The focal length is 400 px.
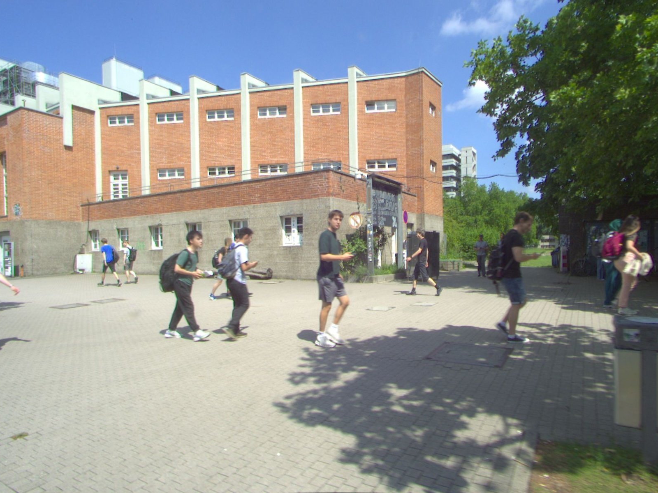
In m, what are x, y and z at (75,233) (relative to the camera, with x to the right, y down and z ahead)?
(-15.30, -0.77, 24.68)

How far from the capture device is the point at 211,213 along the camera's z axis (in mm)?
18910

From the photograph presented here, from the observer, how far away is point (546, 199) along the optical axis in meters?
24.5

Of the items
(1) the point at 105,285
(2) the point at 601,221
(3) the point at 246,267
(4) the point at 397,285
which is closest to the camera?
(3) the point at 246,267

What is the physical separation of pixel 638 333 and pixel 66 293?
15.1m

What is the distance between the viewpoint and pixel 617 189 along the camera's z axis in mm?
12212

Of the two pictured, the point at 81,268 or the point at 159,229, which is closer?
the point at 159,229

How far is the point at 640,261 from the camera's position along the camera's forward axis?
6.60 meters

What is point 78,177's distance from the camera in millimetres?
24939

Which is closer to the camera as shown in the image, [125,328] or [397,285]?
[125,328]

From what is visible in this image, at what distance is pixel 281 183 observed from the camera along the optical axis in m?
16.6

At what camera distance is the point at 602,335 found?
18.6 ft

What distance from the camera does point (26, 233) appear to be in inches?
892

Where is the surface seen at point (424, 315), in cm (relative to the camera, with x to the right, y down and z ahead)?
(190, 132, 793)

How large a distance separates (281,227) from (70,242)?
50.9 ft

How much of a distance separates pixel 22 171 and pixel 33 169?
22.9 inches

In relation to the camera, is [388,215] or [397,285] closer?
[397,285]

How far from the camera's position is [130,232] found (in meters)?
22.4

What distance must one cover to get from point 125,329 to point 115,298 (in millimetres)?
5164

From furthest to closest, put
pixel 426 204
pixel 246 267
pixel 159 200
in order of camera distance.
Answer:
pixel 426 204 > pixel 159 200 > pixel 246 267

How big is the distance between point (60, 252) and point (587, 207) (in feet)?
90.9

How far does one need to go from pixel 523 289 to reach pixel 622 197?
1111 cm

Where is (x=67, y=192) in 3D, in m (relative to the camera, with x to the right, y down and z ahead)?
(-15.56, -3.06, 24.45)
